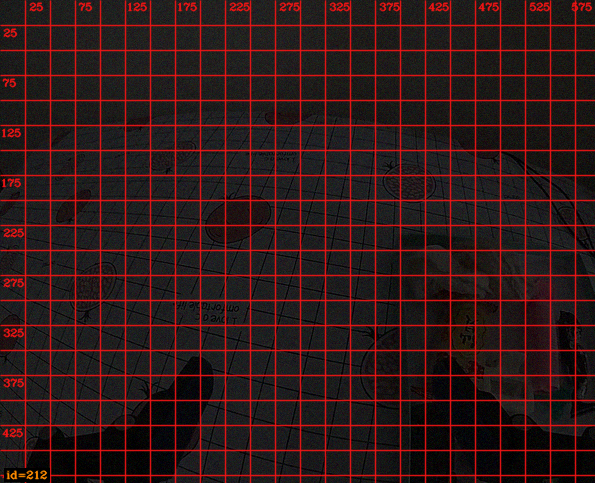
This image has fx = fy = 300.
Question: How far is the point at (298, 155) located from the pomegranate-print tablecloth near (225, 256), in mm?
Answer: around 168 mm

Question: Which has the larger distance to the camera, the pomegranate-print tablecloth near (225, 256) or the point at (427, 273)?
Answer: the pomegranate-print tablecloth near (225, 256)

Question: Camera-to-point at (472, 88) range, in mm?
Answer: around 371 mm

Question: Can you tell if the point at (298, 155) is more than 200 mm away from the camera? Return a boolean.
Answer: true

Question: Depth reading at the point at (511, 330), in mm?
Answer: around 217 mm

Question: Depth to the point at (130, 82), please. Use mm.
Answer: around 506 mm

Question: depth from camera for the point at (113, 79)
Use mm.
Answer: around 501 mm

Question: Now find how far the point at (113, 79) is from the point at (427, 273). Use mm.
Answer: around 701 mm

